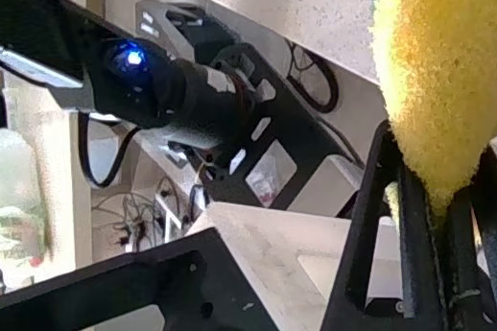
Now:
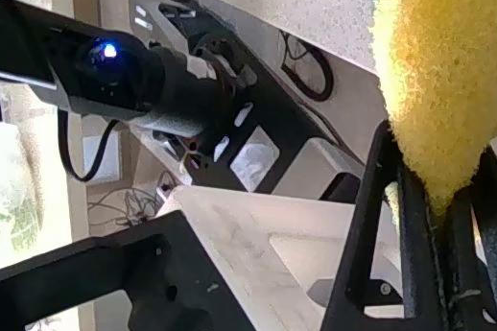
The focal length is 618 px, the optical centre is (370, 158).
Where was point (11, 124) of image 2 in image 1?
[16, 126]
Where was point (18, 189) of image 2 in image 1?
[20, 191]
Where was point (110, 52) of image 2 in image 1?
[134, 59]
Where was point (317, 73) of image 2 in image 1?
[322, 84]
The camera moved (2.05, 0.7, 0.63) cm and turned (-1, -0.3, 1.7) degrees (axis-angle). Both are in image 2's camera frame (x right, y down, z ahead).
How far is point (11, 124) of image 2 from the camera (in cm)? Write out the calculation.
Same point in image 1: (16, 126)
Lens distortion: small
With the camera's turn undone = (16, 126) rotated by (1, 0.3, -1.7) degrees = (19, 126)
Disparity in x = 19 - 11 = 8 px, too small to triangulate
Depth by eye: about 164.0 cm
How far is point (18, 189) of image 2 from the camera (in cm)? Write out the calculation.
Same point in image 1: (20, 191)
Lens distortion: small
With the camera's turn undone = (20, 191) rotated by (1, 0.3, -1.7) degrees = (26, 190)
Disparity in x = 26 - 18 = 8 px, too small to triangulate
Depth by eye: about 154.8 cm
